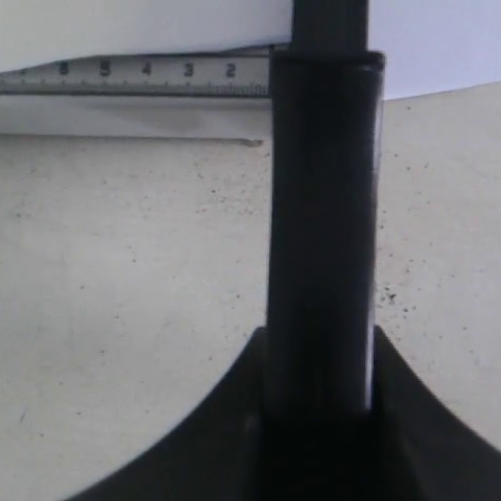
Q1. The paper at (439, 44): how far in front of the fingers, along the direction the hand points? Report lengths in centimetres. Just the number.
A1. 6.0

Q2. Before approaching the paper at (439, 44), how far must I move horizontally and vertically to be lined up? Report lengths in centimetres. Just the number. Use signs: + is right and down.
A2. [3.7, -7.0]

